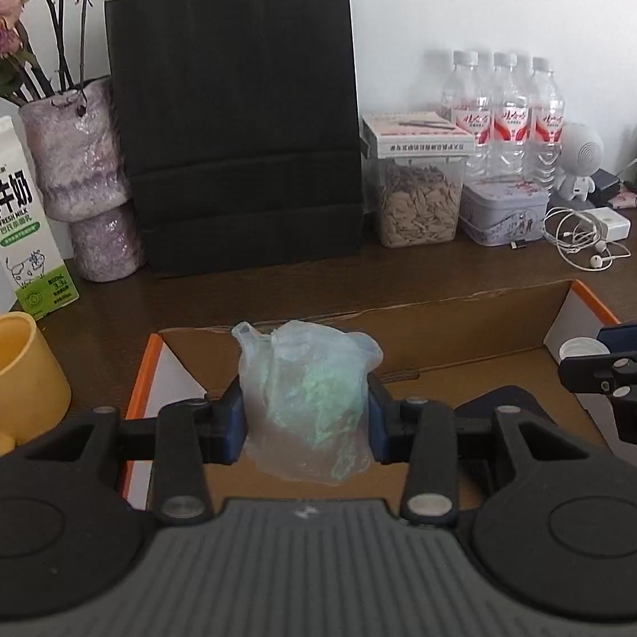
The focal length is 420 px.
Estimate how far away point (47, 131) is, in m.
0.367
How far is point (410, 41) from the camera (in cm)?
47.0
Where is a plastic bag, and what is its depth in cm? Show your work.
Position in the image: (302, 375)
Opposite edges: (243, 395), (366, 408)
Span in pixels = sqrt((366 - 243)^2 + (408 - 395)^2) = 124 px
True span ≈ 3.6 cm
Distance from the camera = focal length * true span / span in pixels = 420 * 3.6 / 124 = 12.2 cm
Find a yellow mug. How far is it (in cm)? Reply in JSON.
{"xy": [10, 380], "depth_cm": 25.2}
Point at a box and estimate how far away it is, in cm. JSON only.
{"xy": [500, 209], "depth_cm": 45.6}
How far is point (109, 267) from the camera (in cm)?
47.9
